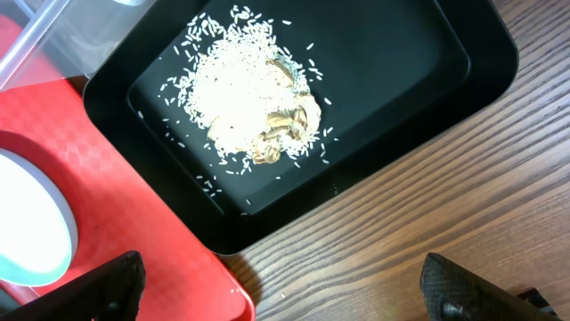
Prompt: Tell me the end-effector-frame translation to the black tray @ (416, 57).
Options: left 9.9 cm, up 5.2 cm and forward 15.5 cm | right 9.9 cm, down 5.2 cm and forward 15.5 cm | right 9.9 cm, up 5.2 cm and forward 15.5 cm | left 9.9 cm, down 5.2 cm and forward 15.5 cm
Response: right 9.9 cm, up 5.2 cm and forward 15.5 cm

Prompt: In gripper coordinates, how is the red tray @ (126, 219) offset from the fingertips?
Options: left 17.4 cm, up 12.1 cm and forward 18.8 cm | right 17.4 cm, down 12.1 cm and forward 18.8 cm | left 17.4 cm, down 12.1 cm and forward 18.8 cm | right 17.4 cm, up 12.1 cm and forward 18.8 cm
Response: left 17.4 cm, down 12.1 cm and forward 18.8 cm

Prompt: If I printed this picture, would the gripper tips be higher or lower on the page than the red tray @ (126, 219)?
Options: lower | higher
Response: lower

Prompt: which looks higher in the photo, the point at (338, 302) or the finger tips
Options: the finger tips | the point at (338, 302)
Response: the finger tips

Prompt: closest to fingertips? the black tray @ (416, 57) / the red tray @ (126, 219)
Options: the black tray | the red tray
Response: the black tray

